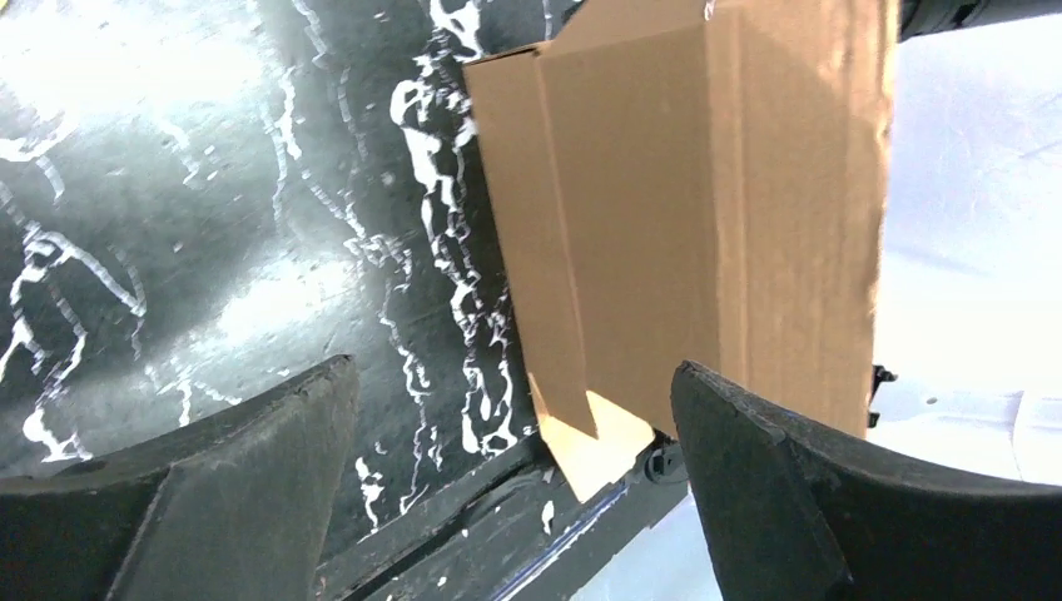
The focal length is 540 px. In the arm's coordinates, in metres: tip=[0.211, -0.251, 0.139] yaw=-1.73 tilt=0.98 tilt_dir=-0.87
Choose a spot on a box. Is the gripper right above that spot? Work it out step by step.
Box: pixel (684, 125)
Going straight down, the gripper lands at: (314, 305)
Offset right in the image ~ 0.085 m
Offset up in the image ~ 0.072 m
Image right, in the arm's axes = (cos(yaw), sin(yaw)) = (cos(-1.73), sin(-1.73)) = (-0.159, -0.987)
Image up, in the arm's axes = (-sin(yaw), cos(yaw)) = (0.987, -0.159)
Move = offset right * image right + offset up * image up = 0.085 * (-0.159, -0.987) + 0.072 * (0.987, -0.159) = (0.058, -0.095) m
Goal = tip + move = (0.211, -0.251) + (0.058, -0.095) = (0.269, -0.346) m
Distance to move = sqrt(0.058**2 + (-0.095)**2) = 0.111 m
Lined up (within 0.02 m)? 0.111 >= 0.02, so no
